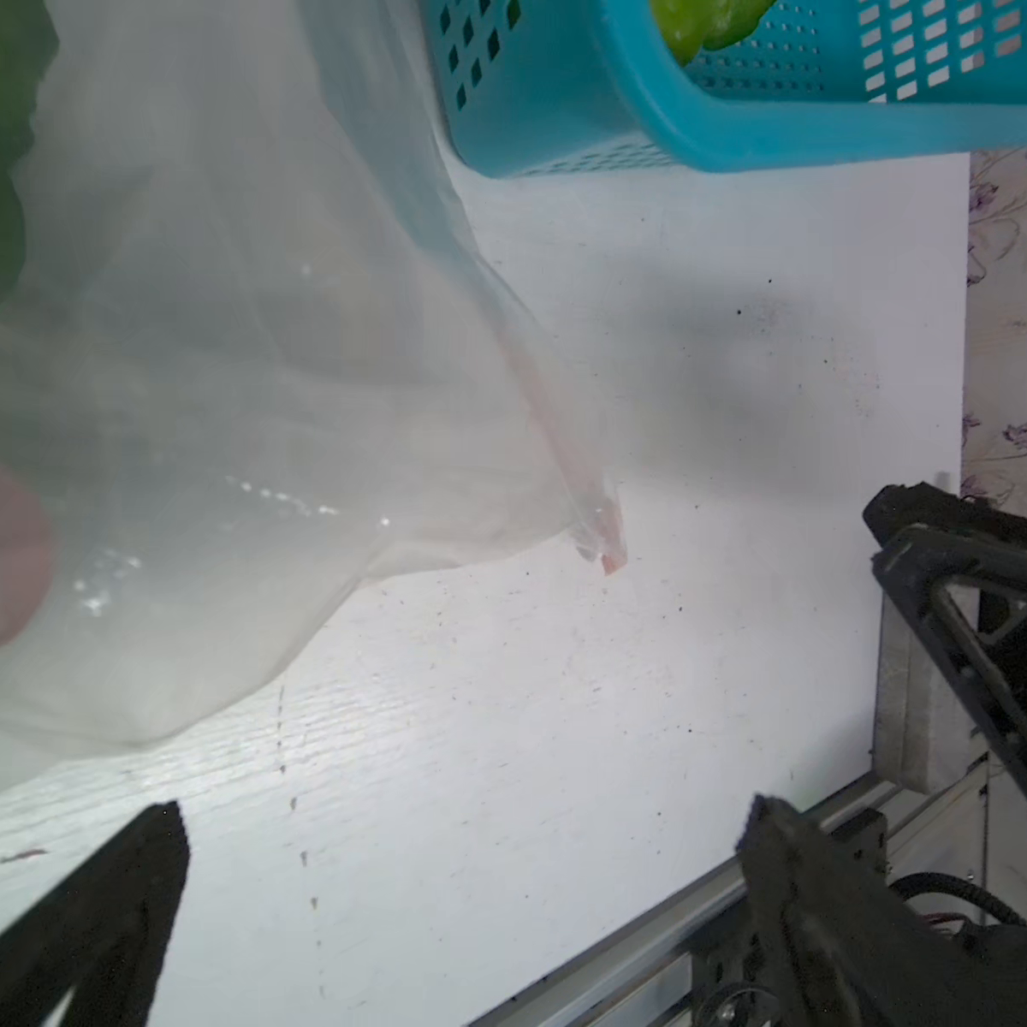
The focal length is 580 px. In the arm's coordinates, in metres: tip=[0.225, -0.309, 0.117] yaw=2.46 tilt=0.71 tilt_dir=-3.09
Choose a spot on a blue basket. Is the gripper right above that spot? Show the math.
Blue basket: pixel (857, 80)
Going straight down, the gripper lands at: (288, 667)
Offset right in the image ≈ 0.320 m
Offset up in the image ≈ 0.276 m
Image right, in the arm's axes = (cos(yaw), sin(yaw)) = (cos(2.46), sin(2.46)) = (-0.777, 0.630)
Image up, in the arm's axes = (-sin(yaw), cos(yaw)) = (-0.630, -0.777)
Move = offset right * image right + offset up * image up = 0.320 * (-0.777, 0.630) + 0.276 * (-0.630, -0.777) = (-0.423, -0.013) m
Goal = tip + move = (0.225, -0.309) + (-0.423, -0.013) = (-0.198, -0.322) m
Length of the move = sqrt((-0.423)^2 + (-0.013)^2) = 0.423 m
Lined up (within 0.02 m)? 0.423 >= 0.02, so no
